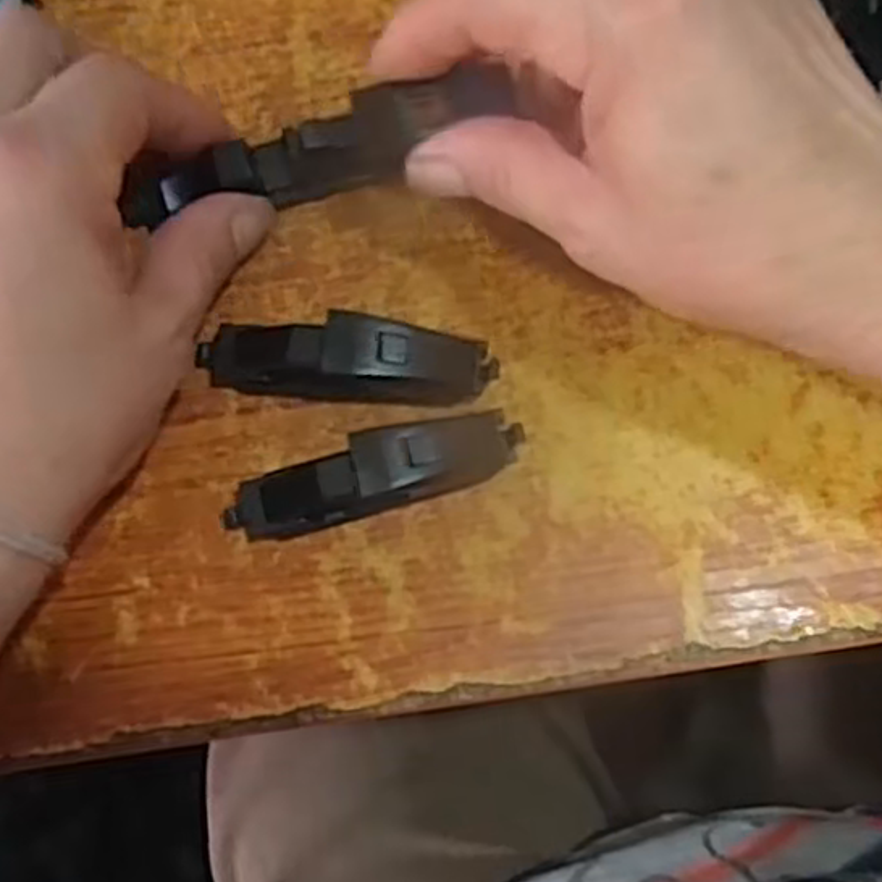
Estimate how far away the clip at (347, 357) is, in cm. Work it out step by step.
Edges: (197, 356), (498, 367)
Physical span ≈ 8.4 cm
Apparent span = √((498 - 197)² + (367 - 356)²) = 301 px
Focal length ≈ 1070 px
Distance from the camera = focal length · physical span / apparent span = 1070 · 8.4 / 301 = 29.9 cm
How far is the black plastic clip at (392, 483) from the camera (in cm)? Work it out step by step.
Edges: (222, 517), (521, 432)
Physical span ≈ 8.5 cm
Apparent span = √((521 - 222)² + (517 - 432)²) = 311 px
Distance from the camera = focal length · physical span / apparent span = 1070 · 8.5 / 311 = 29.2 cm
